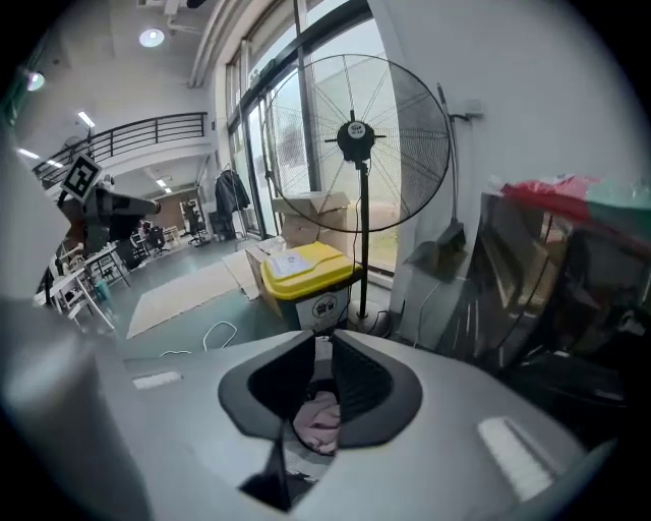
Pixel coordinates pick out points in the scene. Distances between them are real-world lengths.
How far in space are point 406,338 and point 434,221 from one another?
681 mm

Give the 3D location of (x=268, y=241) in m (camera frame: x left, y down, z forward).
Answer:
(0.472, -0.123, 1.296)

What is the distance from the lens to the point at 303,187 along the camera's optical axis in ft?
5.729

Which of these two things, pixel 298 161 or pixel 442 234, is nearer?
pixel 442 234

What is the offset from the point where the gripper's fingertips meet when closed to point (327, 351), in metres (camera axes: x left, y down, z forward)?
(-0.024, 0.286, 0.385)

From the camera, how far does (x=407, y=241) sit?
80.8 centimetres

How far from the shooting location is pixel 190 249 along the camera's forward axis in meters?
3.159

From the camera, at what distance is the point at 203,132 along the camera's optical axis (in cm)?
295.0

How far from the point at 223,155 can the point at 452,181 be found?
4107mm

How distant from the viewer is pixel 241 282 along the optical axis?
62.98 inches

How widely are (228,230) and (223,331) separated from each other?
326.5cm

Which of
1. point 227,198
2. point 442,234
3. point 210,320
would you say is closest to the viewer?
point 442,234

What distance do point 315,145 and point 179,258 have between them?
3.489 meters

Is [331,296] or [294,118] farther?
[294,118]

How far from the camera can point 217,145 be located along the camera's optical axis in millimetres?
2660

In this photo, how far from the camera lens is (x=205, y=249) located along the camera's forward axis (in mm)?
2955

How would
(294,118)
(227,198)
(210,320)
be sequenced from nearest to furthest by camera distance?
(210,320)
(294,118)
(227,198)

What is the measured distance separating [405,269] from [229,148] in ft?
13.668

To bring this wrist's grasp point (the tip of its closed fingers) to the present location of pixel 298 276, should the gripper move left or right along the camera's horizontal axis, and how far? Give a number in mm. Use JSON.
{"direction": "left", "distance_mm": 86}

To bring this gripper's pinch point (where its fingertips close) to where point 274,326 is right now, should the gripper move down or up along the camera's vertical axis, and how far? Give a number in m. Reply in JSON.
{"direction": "down", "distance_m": 0.458}

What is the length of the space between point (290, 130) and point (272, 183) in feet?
2.671

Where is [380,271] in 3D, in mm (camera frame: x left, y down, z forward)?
(-560, 147, 1403)

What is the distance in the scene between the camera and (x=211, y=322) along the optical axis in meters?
1.069

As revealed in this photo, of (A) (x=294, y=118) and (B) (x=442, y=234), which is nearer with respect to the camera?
(B) (x=442, y=234)

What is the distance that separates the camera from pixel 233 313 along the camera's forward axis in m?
1.157

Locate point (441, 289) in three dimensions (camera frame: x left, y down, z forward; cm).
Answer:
(-52.1, 14.7, 56.1)

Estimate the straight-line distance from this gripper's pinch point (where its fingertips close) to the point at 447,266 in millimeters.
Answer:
702
